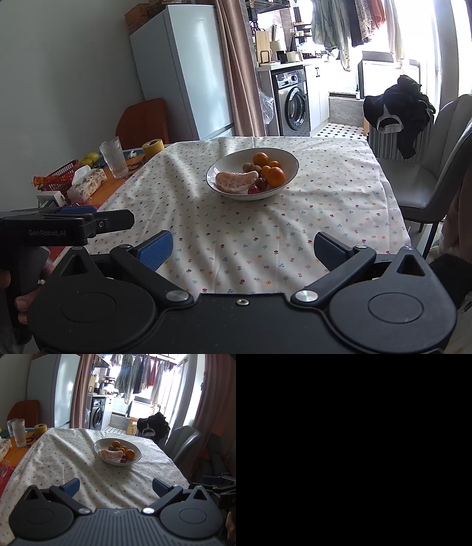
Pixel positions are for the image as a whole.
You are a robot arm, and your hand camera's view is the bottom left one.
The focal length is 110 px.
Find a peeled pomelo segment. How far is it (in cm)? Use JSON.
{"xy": [110, 454], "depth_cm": 42.5}
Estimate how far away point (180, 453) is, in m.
0.894
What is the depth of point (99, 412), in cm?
200.8
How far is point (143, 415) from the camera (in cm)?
277.2
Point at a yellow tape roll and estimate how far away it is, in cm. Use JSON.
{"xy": [40, 429], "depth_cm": 49.8}
